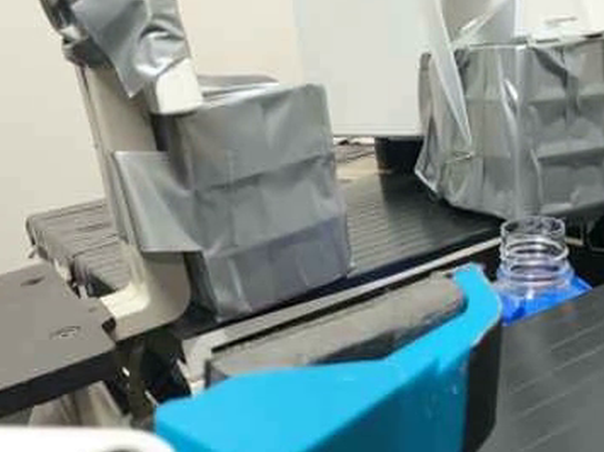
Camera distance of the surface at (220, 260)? About 386 millimeters.
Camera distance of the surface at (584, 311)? About 321 millimeters.
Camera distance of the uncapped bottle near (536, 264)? About 367 millimeters.
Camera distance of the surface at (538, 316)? About 325 millimeters.
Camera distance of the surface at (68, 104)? About 1064 millimeters.
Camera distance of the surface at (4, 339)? About 357 millimeters.
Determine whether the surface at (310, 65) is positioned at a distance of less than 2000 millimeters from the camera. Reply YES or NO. YES
